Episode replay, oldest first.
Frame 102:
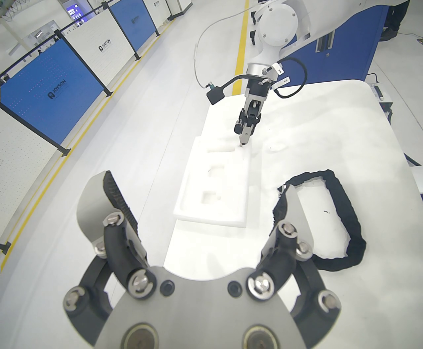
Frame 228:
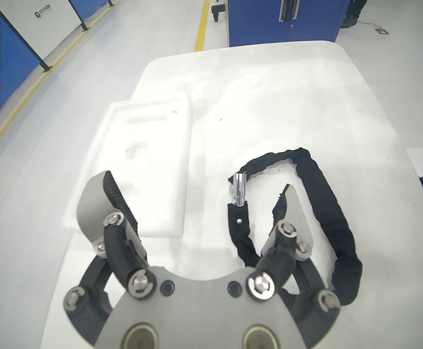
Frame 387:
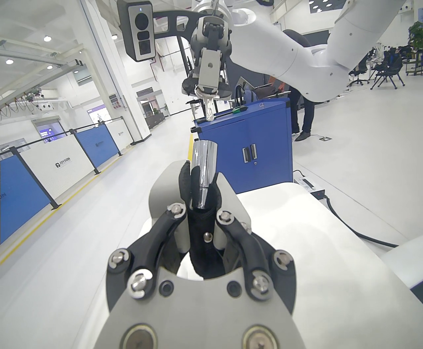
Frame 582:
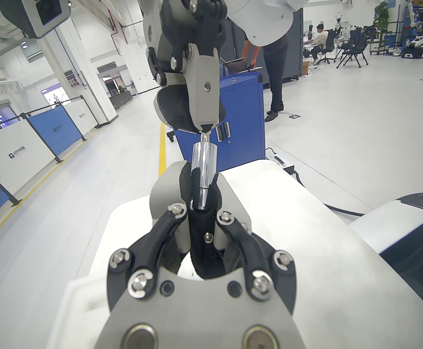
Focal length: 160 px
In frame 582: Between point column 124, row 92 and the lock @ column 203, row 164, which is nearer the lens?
The lock @ column 203, row 164

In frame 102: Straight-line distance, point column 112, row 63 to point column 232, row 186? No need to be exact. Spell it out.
Thirteen feet

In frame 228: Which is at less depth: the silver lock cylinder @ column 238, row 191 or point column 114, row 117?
The silver lock cylinder @ column 238, row 191

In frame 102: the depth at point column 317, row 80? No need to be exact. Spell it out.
Three feet

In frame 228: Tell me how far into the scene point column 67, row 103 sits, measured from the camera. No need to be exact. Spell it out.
Five feet

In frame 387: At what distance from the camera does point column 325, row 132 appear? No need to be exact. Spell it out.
Eight feet

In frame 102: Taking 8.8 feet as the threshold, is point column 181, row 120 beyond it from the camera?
No

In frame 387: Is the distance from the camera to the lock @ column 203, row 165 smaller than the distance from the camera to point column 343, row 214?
Yes

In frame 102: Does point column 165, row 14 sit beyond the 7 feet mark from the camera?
Yes

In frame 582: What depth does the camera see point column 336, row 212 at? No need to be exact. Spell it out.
Three feet

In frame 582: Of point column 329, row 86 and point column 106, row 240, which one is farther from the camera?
Point column 329, row 86

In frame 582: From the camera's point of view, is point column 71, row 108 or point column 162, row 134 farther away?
Point column 71, row 108

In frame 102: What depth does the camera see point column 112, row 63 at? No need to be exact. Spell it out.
Ten feet

